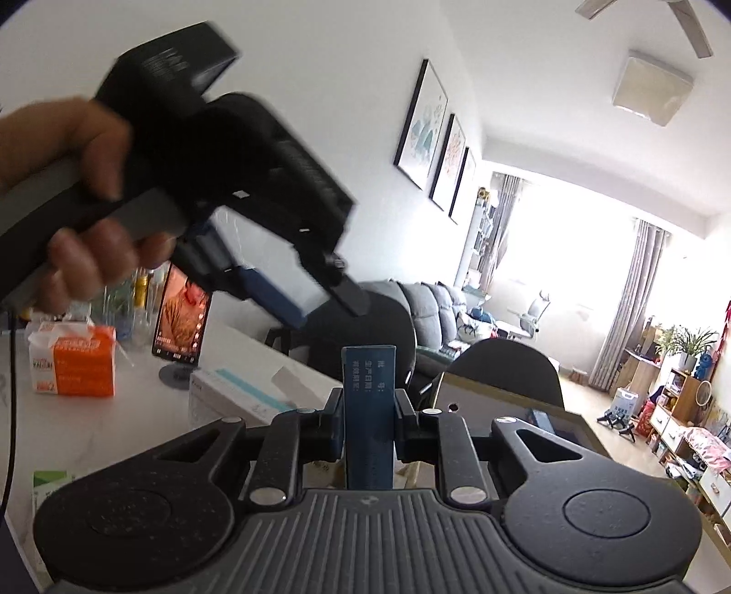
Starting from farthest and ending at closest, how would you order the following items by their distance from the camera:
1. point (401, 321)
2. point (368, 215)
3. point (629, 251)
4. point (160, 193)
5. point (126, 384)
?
point (629, 251)
point (368, 215)
point (401, 321)
point (126, 384)
point (160, 193)

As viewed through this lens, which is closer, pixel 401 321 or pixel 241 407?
pixel 241 407

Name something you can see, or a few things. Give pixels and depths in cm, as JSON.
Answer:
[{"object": "orange tissue pack", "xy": [76, 361], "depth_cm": 32.5}, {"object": "blue medicine box", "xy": [369, 379], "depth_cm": 12.8}]

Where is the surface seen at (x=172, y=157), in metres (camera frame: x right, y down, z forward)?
(-0.098, -0.079, 0.137)

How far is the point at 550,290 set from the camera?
4.233m

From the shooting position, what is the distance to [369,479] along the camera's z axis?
0.112 m

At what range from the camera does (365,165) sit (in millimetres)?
1415

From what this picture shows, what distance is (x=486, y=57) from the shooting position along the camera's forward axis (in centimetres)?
190.9

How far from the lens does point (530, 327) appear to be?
398.3 cm

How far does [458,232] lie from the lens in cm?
341.6

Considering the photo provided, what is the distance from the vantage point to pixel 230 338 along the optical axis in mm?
722

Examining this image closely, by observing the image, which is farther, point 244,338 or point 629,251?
point 629,251

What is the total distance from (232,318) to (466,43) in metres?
2.403

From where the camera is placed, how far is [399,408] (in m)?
0.120

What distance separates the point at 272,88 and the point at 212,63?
2.838 ft

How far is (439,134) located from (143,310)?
2090 millimetres

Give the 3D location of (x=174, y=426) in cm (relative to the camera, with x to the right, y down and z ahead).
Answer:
(-25.3, 14.3, 37.9)

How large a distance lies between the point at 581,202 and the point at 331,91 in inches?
167.21
